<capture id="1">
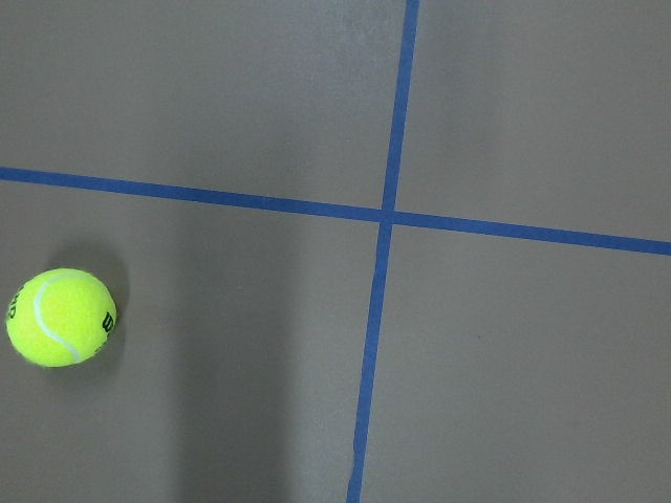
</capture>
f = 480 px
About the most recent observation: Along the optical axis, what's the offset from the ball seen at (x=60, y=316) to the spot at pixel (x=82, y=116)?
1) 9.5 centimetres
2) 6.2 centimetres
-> 2
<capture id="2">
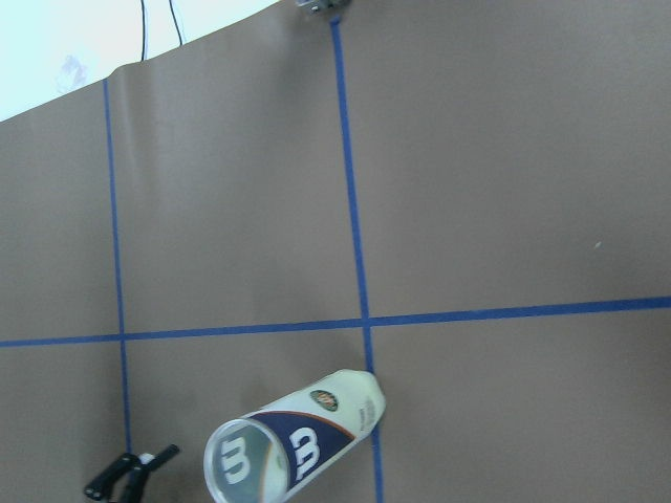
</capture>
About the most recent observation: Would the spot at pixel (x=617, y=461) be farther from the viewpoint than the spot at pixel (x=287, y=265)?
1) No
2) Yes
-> 1
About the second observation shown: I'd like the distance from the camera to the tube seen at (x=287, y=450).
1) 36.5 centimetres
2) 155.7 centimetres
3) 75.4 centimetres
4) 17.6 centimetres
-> 1
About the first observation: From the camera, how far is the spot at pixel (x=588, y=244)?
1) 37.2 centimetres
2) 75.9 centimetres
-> 1
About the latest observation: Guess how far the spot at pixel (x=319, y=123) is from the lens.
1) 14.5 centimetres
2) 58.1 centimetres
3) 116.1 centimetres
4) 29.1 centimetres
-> 2
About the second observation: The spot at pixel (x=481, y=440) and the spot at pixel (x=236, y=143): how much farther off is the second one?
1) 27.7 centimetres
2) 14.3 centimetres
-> 2
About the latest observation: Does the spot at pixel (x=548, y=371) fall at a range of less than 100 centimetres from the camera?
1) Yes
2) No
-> 1
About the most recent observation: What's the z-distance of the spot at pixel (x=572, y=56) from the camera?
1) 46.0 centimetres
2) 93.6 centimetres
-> 1
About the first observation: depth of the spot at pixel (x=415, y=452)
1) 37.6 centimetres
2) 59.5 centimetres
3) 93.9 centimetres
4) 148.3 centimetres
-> 1
